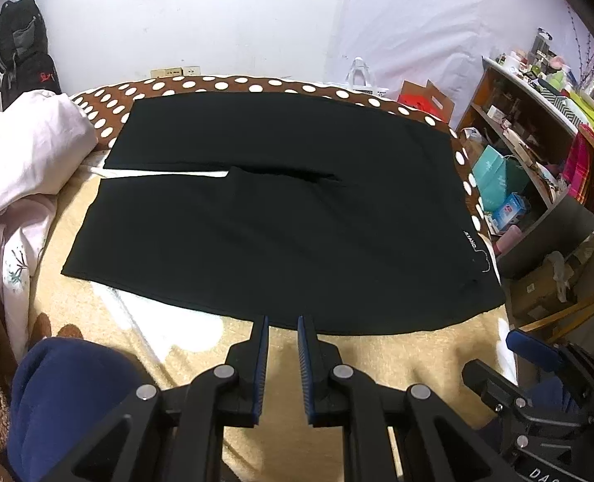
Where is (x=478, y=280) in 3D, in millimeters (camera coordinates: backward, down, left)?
(-291, 51, -257)

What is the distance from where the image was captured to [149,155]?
1.055 ft

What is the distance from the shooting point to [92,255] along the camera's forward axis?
239 mm

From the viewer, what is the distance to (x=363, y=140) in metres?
0.370

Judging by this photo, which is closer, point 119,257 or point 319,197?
point 119,257

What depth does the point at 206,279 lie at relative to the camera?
0.246 m

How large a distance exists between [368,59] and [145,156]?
3.252 feet

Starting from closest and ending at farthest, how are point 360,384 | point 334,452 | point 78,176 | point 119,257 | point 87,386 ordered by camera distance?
point 360,384 → point 87,386 → point 334,452 → point 119,257 → point 78,176

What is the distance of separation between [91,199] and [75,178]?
0.077m

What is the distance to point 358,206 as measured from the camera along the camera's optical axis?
12.51 inches

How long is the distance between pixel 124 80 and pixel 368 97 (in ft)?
4.017

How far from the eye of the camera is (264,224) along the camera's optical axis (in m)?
0.285

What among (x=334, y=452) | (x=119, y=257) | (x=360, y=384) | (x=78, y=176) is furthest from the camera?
(x=78, y=176)

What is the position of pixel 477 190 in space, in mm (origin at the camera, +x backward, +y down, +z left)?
(-418, -109, -368)

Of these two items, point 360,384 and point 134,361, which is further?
point 134,361

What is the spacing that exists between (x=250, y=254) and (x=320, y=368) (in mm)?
198

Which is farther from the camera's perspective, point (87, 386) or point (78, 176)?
point (78, 176)

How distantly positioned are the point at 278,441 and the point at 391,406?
0.573 feet

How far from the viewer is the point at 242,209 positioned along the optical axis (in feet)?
0.954

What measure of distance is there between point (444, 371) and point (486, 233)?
0.921ft

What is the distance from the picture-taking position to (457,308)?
268 mm

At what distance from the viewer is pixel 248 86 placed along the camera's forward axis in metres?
0.409

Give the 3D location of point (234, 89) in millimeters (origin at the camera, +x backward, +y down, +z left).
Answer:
(-401, -281, 109)
